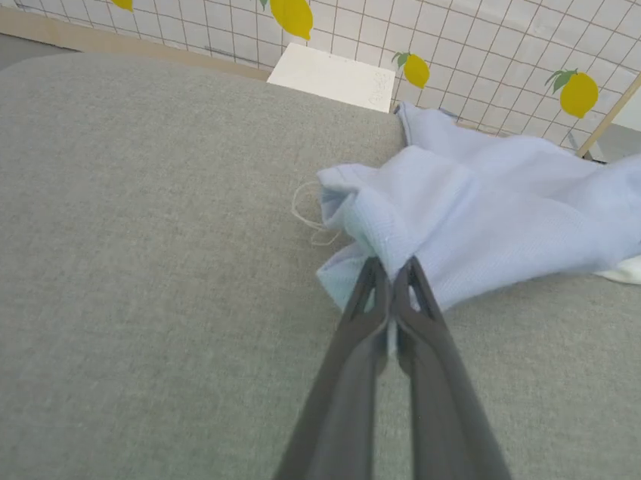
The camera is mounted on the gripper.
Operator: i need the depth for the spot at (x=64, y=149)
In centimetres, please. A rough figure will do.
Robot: 22 cm
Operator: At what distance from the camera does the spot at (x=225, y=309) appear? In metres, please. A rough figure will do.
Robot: 0.17 m
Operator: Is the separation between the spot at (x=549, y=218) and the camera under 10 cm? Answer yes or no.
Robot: no
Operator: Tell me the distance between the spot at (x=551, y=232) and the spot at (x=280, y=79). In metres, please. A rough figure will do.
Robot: 0.62 m
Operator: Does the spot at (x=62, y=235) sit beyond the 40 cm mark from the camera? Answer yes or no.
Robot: no
